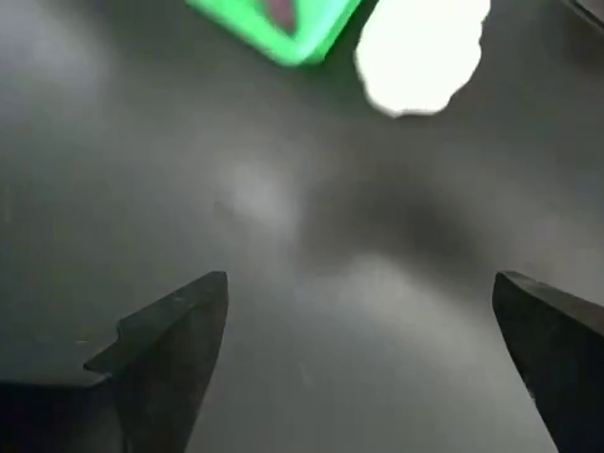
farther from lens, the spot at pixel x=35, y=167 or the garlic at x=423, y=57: The spot at pixel x=35, y=167
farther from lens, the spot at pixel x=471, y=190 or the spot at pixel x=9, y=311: The spot at pixel x=9, y=311
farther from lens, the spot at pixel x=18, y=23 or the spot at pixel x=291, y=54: The spot at pixel x=18, y=23
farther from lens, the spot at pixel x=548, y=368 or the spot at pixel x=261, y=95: The spot at pixel x=261, y=95
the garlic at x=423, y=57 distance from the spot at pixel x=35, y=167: 24.3 centimetres
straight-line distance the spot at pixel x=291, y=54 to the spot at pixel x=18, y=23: 19.2 centimetres
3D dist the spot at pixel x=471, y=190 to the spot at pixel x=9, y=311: 30.2 centimetres
